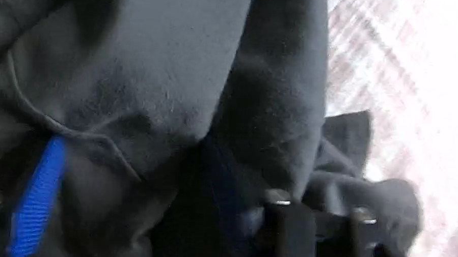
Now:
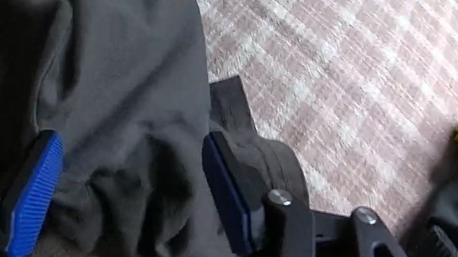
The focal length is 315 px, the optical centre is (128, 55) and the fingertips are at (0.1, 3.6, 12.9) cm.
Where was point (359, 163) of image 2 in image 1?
[433, 208]
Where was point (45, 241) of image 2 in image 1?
out of view
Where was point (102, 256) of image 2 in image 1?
out of view
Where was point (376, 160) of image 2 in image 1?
[447, 206]
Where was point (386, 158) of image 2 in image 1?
[454, 204]
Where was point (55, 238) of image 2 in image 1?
out of view
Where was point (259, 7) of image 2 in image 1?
[370, 29]
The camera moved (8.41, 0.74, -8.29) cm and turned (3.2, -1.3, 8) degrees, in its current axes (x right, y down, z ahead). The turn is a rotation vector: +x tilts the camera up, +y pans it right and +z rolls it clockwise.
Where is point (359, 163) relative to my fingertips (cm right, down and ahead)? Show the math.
Same point in image 1: (433, 208)
Lens distortion: too large to triangulate
Estimated depth ≈ 21.8 cm
Right of the camera ≈ 21.2 cm
Down from the camera ≈ 9.9 cm
Offset = (right, down, depth) - fingertips = (21.2, 9.9, 21.8) - (0.1, 3.6, 12.9) = (21.1, 6.3, 8.9) cm
Between the fingers? no
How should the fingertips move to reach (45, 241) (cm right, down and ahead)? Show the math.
Same point in image 1: out of view, so can't triangulate
Estimated depth ≈ 24.3 cm
Right of the camera ≈ -7.6 cm
Down from the camera ≈ 17.0 cm
Offset = (right, down, depth) - fingertips = (-7.6, 17.0, 24.3) - (0.1, 3.6, 12.9) = (-7.7, 13.4, 11.4) cm
Between the fingers? no
